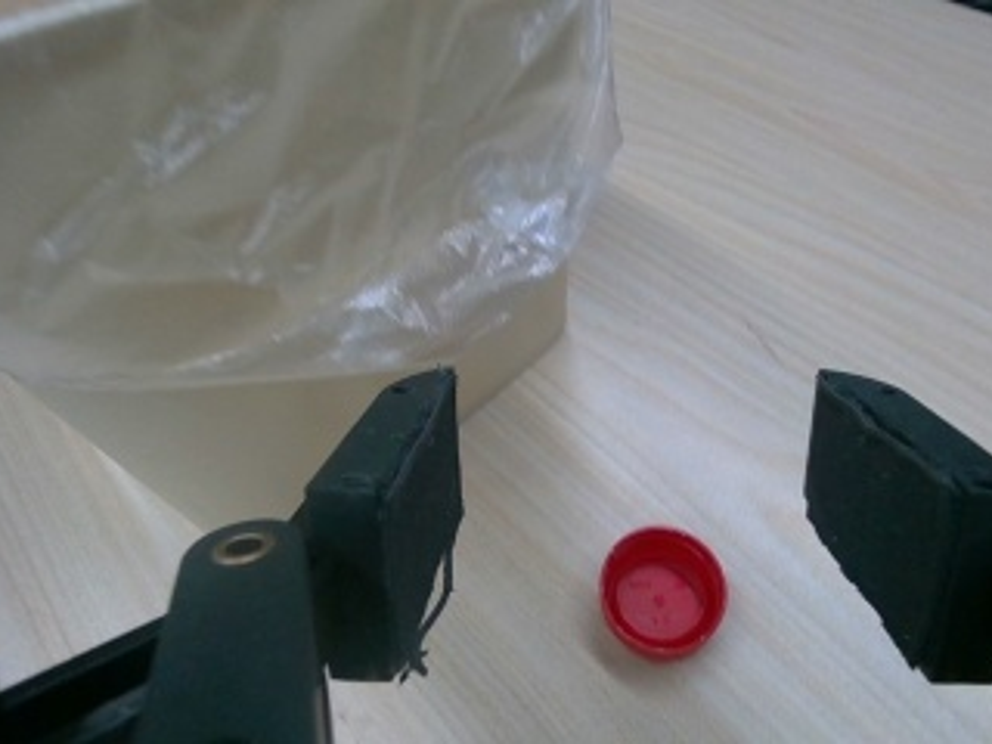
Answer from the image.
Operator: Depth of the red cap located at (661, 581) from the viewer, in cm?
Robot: The camera is 18.3 cm from the red cap located at (661, 581).
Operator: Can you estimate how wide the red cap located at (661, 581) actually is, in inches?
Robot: About 1.3 in across.
